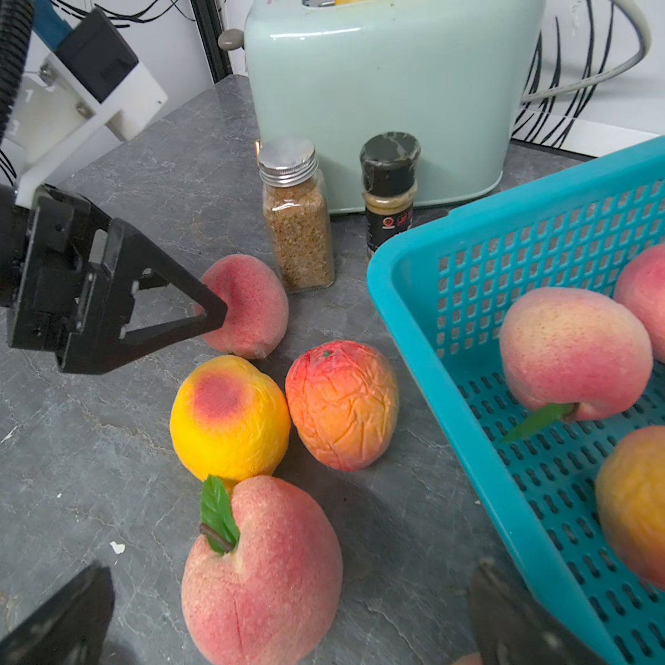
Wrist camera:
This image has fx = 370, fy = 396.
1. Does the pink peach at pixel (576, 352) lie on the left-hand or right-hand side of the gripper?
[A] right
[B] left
[A] right
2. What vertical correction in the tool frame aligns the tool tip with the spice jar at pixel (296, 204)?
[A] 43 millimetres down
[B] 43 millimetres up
[B] 43 millimetres up
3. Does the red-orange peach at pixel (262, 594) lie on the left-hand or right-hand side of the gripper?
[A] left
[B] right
[A] left
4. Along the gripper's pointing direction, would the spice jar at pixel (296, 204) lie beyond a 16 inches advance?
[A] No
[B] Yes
[A] No
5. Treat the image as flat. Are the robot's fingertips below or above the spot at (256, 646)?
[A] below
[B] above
[B] above
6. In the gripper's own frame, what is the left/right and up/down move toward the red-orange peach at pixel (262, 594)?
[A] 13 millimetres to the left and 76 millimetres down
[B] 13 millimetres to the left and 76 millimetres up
[A] 13 millimetres to the left and 76 millimetres down
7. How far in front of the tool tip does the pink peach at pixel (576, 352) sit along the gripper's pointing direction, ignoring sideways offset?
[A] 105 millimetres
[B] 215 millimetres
[A] 105 millimetres
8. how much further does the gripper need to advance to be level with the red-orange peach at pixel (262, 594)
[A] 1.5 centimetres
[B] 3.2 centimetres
[B] 3.2 centimetres
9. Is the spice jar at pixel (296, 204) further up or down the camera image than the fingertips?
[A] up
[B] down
[A] up
